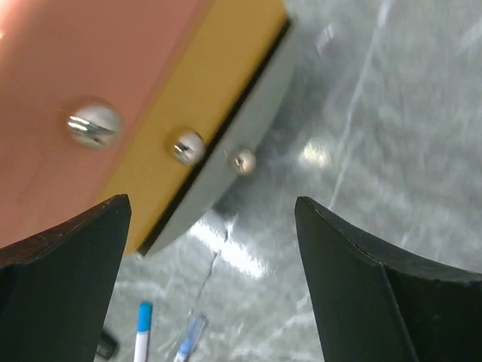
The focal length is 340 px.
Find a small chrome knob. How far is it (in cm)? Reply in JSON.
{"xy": [94, 126], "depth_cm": 14.8}
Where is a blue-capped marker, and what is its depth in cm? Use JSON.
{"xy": [145, 307], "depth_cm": 37.4}
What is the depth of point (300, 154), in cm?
31.7
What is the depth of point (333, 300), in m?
0.10
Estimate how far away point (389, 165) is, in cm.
28.7
